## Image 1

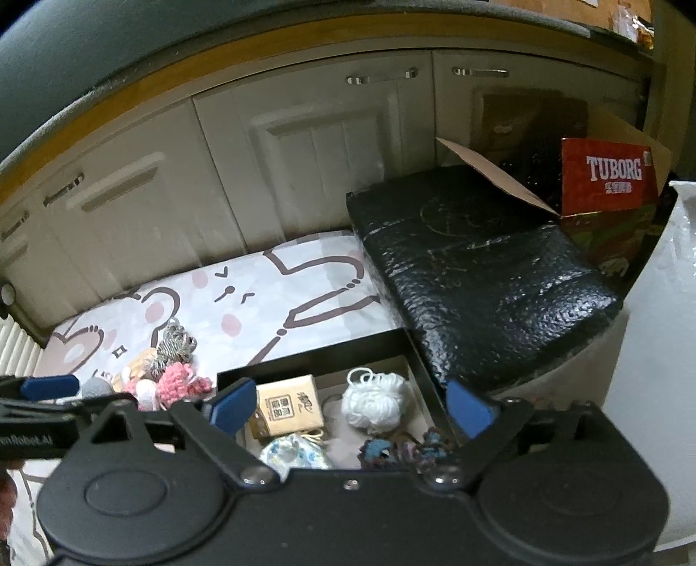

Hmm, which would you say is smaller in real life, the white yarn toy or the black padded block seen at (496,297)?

The white yarn toy.

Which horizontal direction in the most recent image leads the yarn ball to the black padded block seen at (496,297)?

Right.

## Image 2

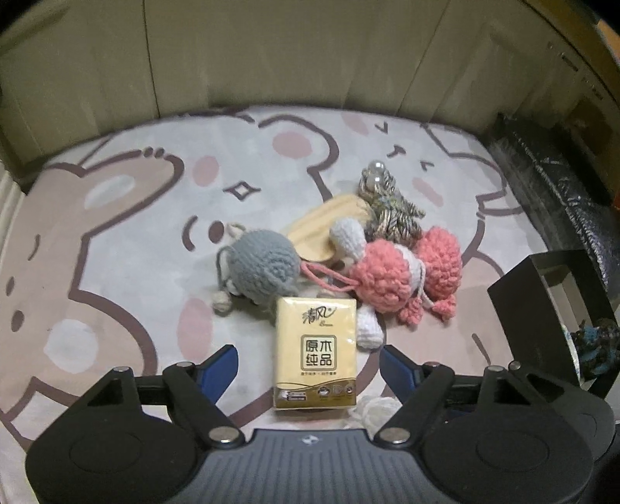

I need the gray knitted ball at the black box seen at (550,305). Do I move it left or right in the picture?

Right.

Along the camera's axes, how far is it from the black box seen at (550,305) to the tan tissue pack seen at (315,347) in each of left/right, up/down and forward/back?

22.9 cm left; 1.9 cm down; 2.7 cm back.

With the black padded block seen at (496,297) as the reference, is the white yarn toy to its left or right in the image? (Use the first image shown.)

Left.

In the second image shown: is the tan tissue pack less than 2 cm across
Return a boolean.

False

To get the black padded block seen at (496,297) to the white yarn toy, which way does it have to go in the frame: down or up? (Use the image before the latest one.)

Down.

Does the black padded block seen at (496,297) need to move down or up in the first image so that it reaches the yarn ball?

Down.

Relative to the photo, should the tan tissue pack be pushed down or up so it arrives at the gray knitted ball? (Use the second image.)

Up.

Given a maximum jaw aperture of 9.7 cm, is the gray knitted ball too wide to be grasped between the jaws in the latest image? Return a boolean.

False

